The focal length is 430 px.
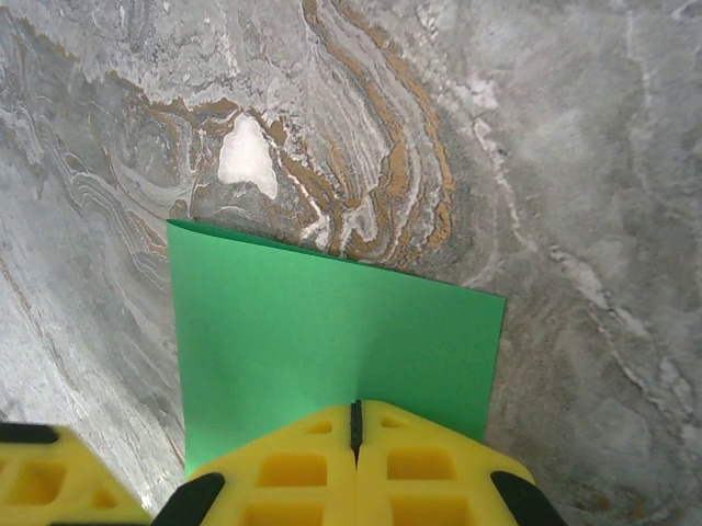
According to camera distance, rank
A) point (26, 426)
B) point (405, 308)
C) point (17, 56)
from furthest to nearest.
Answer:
point (17, 56) > point (26, 426) > point (405, 308)

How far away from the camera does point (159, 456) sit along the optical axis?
0.161m

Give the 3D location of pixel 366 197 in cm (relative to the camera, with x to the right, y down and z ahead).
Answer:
(0.3, -1.3, 8.5)

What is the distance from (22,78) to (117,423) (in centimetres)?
14.6

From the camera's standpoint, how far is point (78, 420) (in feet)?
0.672

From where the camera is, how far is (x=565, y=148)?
0.206ft

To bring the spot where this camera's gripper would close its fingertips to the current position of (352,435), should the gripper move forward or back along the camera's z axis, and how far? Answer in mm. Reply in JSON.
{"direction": "back", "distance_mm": 19}

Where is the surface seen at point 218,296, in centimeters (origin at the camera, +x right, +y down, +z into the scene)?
(-3.6, 0.9, 11.5)

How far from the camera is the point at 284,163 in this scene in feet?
0.315

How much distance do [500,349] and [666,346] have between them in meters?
0.024

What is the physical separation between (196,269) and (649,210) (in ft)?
0.341

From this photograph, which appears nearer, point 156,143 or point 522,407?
point 522,407

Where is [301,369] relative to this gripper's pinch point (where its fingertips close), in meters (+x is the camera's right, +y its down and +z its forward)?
(-0.013, -0.010, 0.009)

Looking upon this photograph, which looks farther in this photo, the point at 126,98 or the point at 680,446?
the point at 126,98

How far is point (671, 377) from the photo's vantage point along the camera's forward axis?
0.060 meters

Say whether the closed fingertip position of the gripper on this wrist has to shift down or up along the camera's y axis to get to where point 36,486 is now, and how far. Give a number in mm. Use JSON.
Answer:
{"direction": "down", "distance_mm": 19}

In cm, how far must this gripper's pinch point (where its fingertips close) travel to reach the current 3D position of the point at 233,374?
4.3

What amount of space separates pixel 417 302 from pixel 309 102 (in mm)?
47

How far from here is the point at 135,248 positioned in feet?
0.467

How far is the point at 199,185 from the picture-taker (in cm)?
11.6

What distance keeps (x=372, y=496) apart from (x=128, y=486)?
0.568 ft

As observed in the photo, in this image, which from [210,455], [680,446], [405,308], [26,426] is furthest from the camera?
[210,455]

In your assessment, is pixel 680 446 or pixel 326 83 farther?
pixel 326 83

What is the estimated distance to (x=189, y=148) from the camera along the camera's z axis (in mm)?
116

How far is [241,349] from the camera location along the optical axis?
11.4 centimetres

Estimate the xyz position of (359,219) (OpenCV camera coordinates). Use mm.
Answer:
(1, -9, 87)
